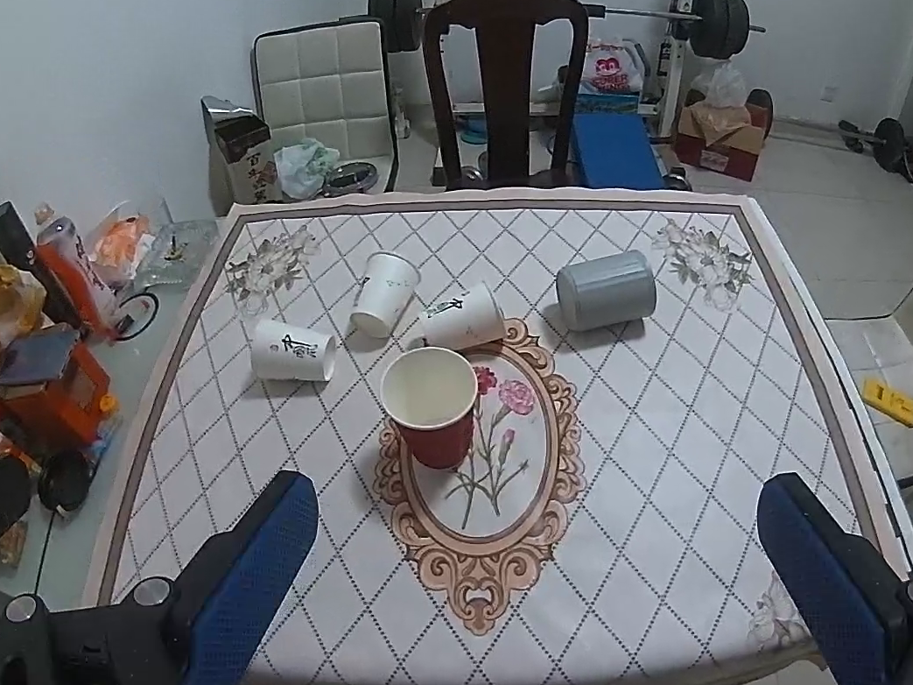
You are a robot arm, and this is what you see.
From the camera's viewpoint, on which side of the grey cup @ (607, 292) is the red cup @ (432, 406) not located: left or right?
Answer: right
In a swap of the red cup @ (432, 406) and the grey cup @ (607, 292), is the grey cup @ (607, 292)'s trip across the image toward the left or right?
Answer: left
